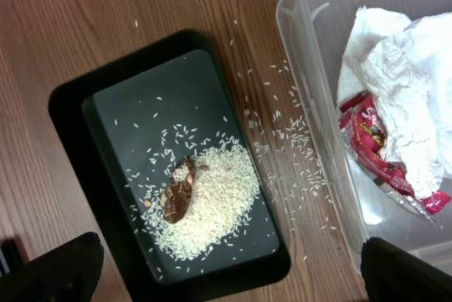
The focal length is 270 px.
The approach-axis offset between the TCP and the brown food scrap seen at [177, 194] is 17 centimeters.
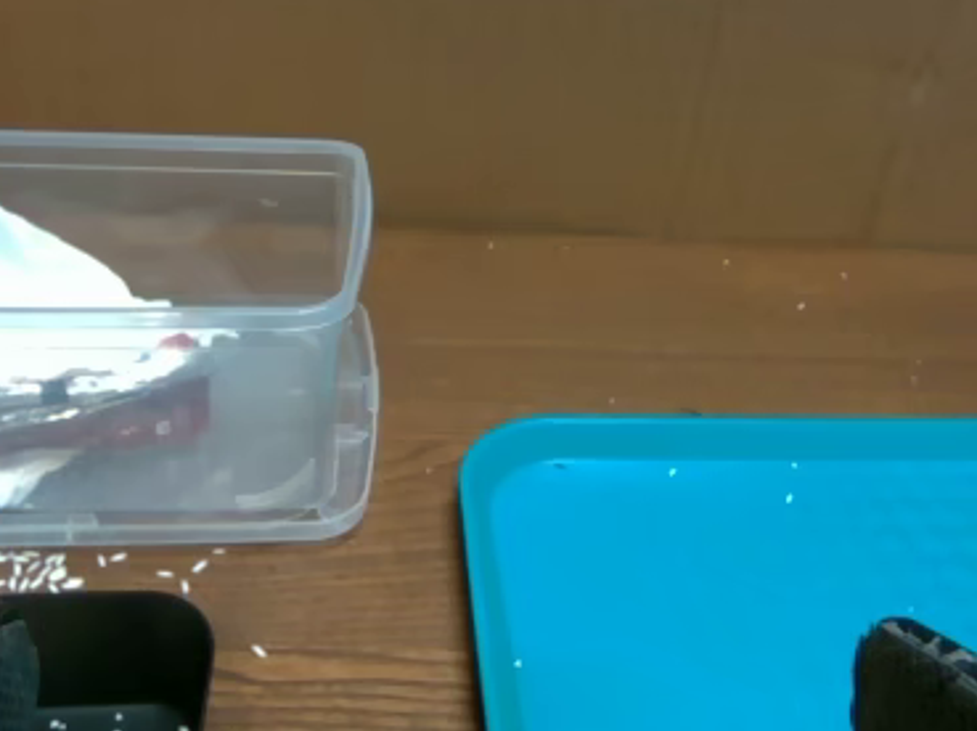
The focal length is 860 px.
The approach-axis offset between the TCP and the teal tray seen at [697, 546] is 21 centimeters.
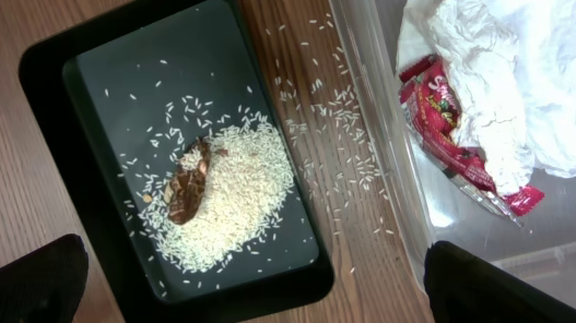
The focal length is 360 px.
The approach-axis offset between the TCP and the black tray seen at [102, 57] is 23 centimeters.
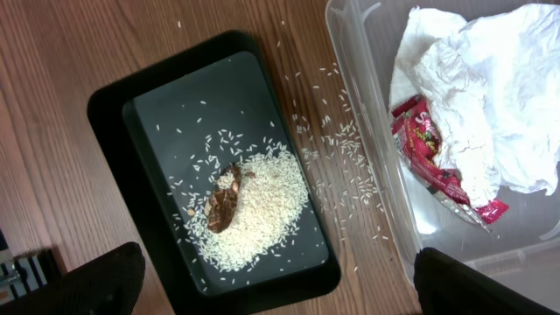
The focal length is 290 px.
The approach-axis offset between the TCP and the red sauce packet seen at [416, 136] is 18 centimeters.
